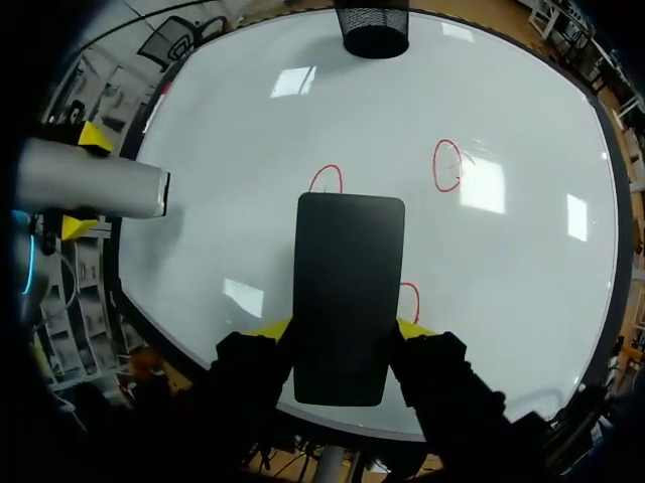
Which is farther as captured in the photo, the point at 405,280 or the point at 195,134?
the point at 195,134

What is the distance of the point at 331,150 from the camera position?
18.1 centimetres

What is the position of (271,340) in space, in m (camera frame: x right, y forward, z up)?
(-0.027, 0.078, -0.041)

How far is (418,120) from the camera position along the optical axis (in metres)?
0.17

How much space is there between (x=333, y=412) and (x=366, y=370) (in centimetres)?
14.7

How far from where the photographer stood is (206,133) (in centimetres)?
21.5

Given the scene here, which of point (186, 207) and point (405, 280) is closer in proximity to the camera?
point (405, 280)

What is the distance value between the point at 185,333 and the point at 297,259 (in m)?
0.25

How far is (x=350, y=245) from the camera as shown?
8.9cm

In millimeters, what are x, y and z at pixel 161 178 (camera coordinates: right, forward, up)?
(-165, 142, 59)

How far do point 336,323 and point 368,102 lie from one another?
198 millimetres

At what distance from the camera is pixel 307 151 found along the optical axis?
18.6cm

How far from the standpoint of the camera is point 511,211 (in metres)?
0.15

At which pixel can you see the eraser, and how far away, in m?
[349,297], 0.090 m

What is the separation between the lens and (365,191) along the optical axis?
17.4cm

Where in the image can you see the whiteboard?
[525,263]

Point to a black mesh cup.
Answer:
[375, 25]

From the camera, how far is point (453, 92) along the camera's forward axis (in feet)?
0.52

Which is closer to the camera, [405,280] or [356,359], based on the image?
[356,359]

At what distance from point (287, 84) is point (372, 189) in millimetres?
169
